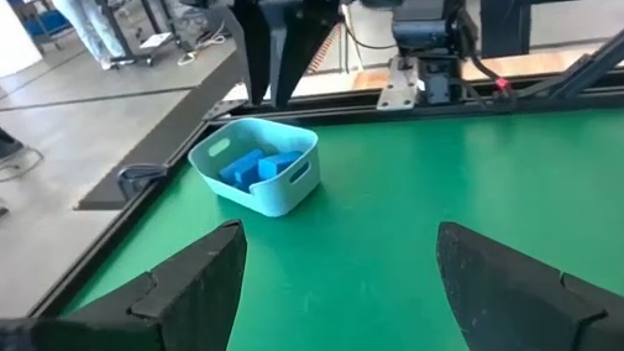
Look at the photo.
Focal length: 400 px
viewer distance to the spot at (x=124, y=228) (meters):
0.502
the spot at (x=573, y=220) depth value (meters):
0.353
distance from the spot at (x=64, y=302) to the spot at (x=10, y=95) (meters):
5.892
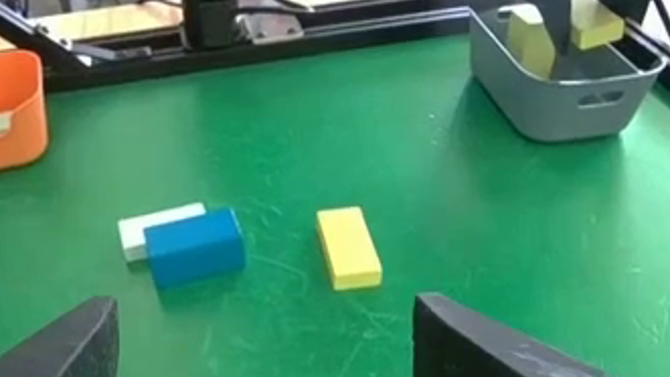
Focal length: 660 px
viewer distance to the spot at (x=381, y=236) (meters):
0.454
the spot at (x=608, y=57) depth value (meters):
0.571
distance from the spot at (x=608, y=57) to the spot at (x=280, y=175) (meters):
0.280
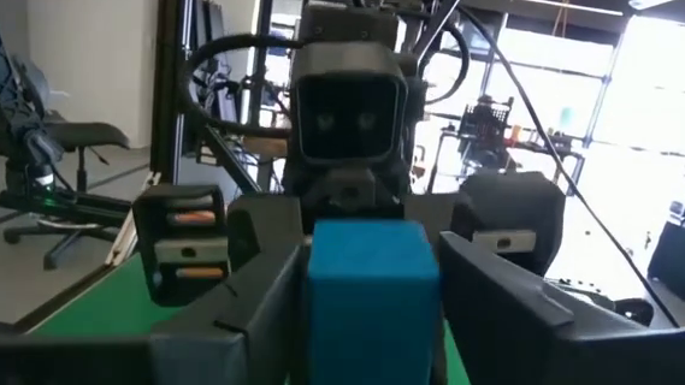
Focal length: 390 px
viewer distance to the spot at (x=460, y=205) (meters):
0.163
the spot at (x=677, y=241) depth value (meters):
2.942
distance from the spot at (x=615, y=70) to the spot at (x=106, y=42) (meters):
4.445
